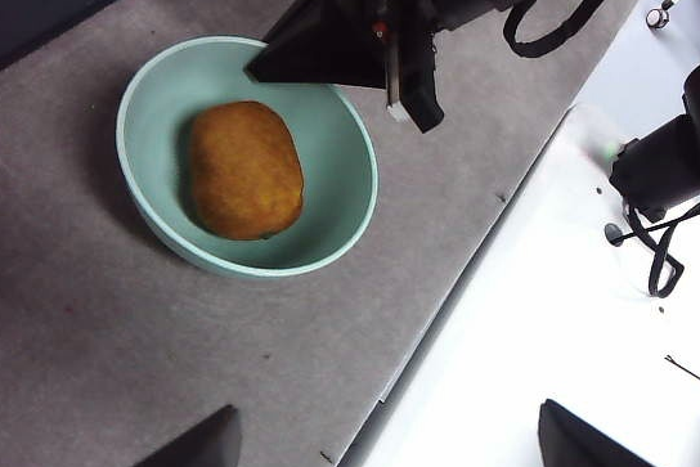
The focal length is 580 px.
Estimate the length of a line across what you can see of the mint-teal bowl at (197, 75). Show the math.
Actual size ~ 11.8 cm
Opposite edges: (126, 91), (361, 235)
Size in the image = sqrt((361 - 126)**2 + (235 - 91)**2) = 276 px
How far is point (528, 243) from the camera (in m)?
0.414
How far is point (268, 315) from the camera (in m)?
0.307
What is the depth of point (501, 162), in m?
0.424
